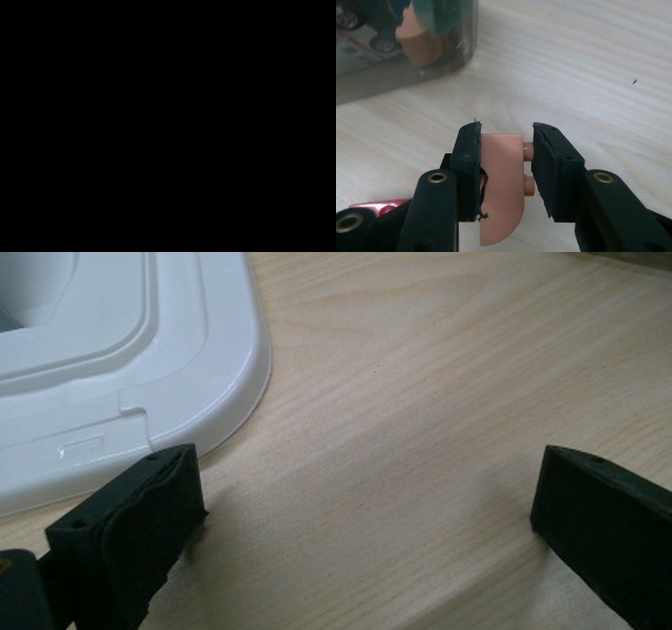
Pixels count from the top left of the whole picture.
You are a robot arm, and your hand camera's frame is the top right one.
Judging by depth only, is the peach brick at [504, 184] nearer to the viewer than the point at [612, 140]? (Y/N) Y
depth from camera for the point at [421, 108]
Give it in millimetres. It's 165mm away.
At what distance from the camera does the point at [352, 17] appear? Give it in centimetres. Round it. About 12cm from the camera.
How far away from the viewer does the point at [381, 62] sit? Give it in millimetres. Around 166mm.
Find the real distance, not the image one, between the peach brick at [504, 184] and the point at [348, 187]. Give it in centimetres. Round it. About 12cm.
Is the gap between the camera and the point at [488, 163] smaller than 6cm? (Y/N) N
